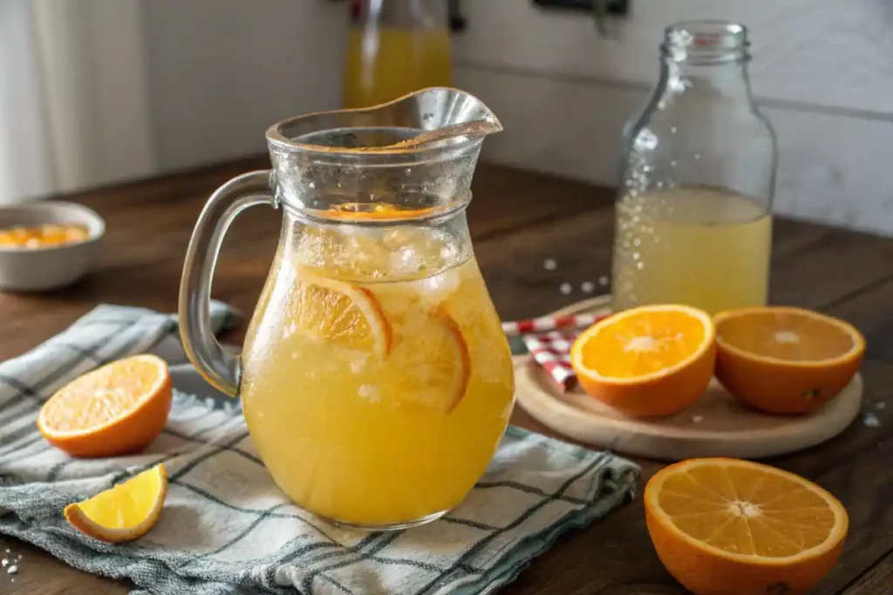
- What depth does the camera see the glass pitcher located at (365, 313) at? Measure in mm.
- 743 millimeters
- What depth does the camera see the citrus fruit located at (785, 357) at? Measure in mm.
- 897 millimeters
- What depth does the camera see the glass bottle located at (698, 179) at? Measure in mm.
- 1002 millimeters
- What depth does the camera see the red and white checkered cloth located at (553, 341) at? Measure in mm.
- 978 millimeters
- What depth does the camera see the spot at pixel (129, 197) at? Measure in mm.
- 1300 millimeters
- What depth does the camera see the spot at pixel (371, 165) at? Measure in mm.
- 738 millimeters
